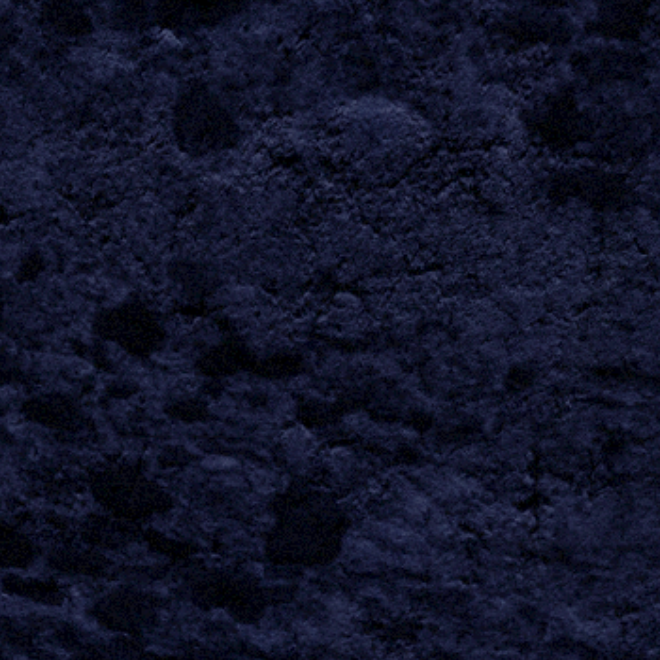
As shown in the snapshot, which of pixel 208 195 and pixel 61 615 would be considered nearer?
pixel 208 195

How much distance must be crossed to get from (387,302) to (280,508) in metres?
0.64

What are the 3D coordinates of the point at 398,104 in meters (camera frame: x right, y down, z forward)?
(0.16, -0.51, 1.50)

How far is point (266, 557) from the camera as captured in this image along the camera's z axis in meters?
1.67

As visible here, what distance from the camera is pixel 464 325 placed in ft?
4.96

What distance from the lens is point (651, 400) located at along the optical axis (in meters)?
1.45

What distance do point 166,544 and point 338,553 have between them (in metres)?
0.51

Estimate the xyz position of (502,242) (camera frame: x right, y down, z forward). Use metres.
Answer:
(0.42, -0.20, 1.48)

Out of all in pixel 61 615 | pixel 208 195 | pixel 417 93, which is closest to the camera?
pixel 417 93

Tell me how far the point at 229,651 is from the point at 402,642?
536mm

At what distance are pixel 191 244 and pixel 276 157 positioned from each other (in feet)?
1.00

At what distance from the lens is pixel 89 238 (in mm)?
1668

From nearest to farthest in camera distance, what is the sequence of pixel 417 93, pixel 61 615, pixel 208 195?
1. pixel 417 93
2. pixel 208 195
3. pixel 61 615

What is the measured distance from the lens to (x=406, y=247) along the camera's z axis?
1.52 m

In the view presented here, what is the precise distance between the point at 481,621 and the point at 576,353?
0.79 meters

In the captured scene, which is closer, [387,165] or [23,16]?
[387,165]

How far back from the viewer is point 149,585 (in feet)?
5.75

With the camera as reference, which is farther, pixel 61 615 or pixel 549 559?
pixel 61 615

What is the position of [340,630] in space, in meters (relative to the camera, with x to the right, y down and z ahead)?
(0.03, 0.89, 1.66)

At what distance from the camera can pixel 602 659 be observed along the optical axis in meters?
1.52

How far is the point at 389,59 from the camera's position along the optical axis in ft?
4.89

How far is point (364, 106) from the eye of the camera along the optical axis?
4.95 feet

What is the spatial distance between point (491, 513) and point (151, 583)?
1030mm
